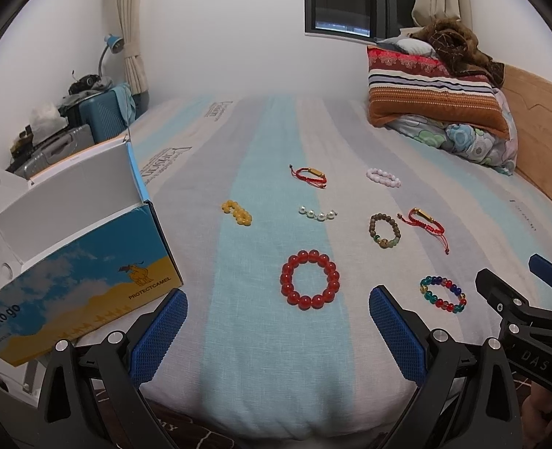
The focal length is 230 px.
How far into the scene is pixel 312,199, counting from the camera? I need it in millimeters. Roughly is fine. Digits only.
368

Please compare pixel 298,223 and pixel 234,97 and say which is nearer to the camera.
pixel 298,223

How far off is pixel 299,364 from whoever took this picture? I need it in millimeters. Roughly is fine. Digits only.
178

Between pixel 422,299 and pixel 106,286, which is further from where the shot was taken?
pixel 422,299

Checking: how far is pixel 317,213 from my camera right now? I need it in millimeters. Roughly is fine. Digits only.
337

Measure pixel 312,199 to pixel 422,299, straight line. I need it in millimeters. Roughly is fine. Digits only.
229

